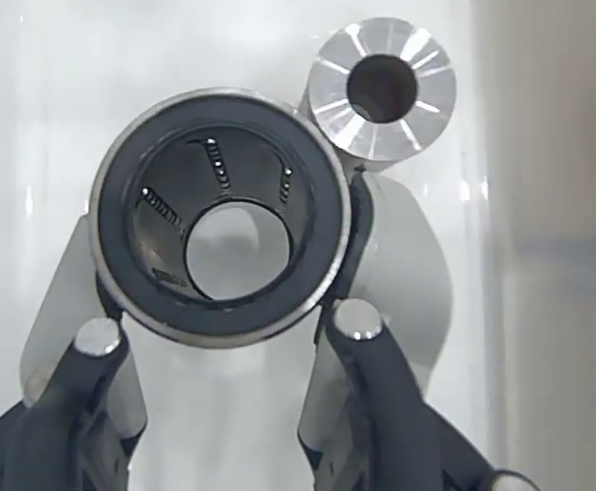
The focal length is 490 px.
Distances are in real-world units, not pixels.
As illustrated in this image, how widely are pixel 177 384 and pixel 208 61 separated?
118 millimetres

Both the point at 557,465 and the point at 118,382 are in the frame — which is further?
the point at 557,465

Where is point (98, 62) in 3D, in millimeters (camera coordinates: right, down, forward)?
(-75, -68, 171)

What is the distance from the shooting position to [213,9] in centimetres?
17.3

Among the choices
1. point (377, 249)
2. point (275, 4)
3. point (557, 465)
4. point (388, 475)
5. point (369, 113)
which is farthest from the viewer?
point (275, 4)

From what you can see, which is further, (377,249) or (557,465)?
(557,465)

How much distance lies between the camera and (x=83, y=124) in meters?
0.171

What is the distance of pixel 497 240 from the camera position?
0.582 ft

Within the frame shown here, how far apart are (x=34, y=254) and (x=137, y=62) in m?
0.081

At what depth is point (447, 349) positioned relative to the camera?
181 mm

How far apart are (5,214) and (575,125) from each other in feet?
0.619

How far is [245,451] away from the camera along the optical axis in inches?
6.98

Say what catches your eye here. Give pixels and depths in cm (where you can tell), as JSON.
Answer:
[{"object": "silver metal sleeve", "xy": [426, 88], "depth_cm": 12.5}, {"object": "black linear bearing", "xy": [139, 175]}]

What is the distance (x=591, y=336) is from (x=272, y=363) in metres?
0.098

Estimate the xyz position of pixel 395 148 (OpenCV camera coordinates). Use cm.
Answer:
(2.4, -2.5, 12.6)

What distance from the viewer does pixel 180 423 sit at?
0.576 feet

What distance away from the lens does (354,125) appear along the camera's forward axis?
12.5cm

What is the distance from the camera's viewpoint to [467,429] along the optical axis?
0.596 feet
